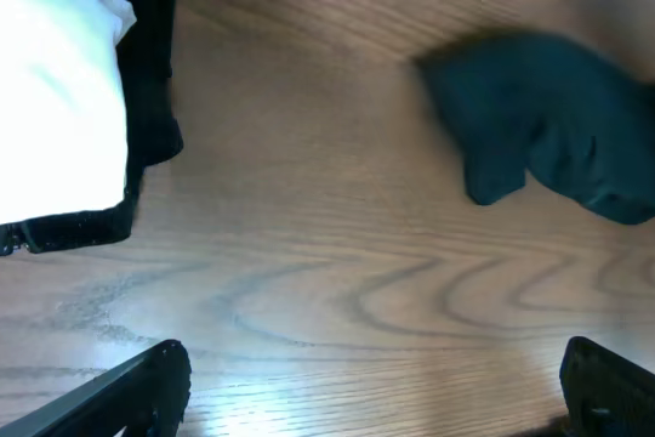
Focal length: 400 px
Sliding the camera sideways to centre the black garment at 547,113, which way should it move, right or left?
right
To get the white garment at 51,102 out of the picture by the shortest sideways route, do I slide it right or left?
left
One statement says the white garment at 51,102 is right of the image centre; another says it is left. Which should be rejected, the first or the second?
the first
